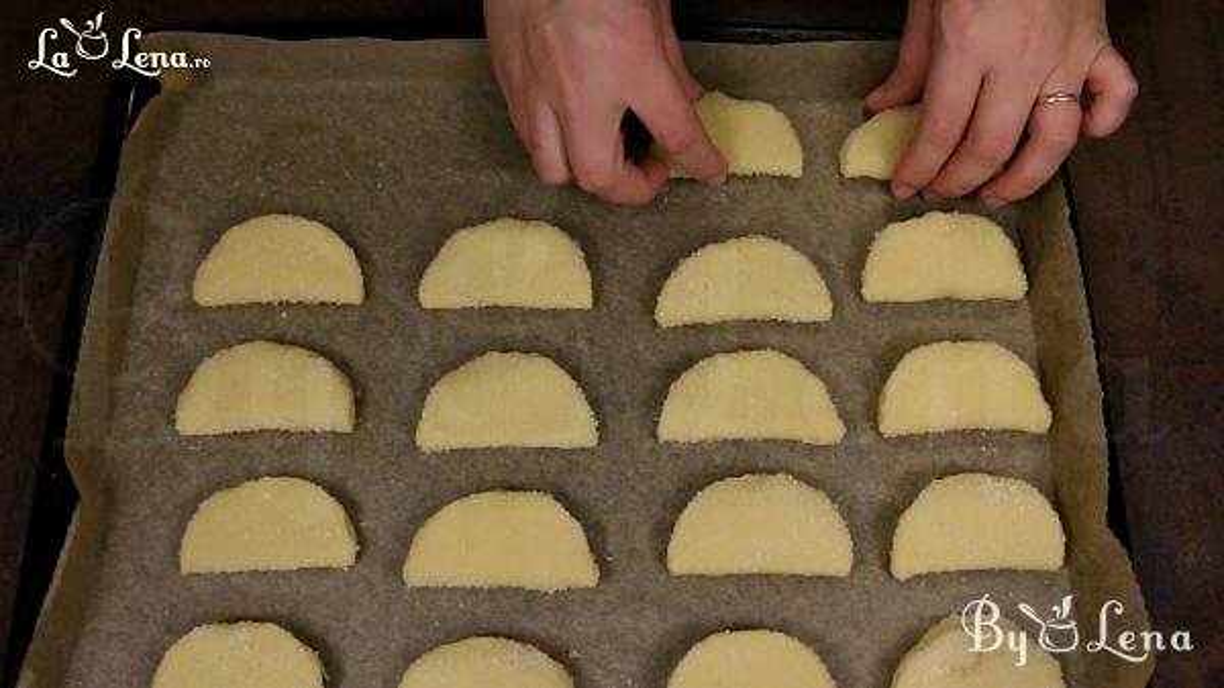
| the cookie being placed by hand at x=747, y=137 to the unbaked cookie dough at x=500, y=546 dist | 8.4 inches |
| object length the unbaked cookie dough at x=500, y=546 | 2.8 inches |
